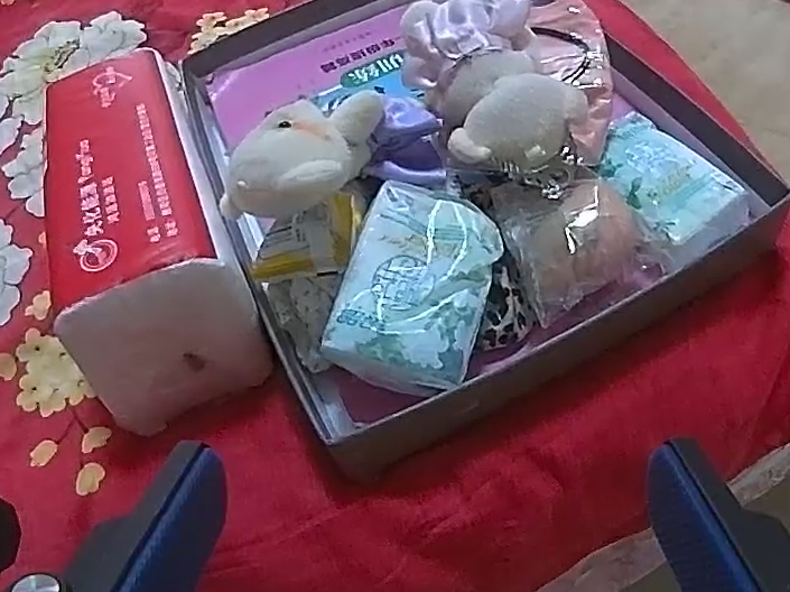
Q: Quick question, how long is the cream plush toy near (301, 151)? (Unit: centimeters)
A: 6.2
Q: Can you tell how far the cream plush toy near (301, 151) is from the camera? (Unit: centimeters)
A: 24.5
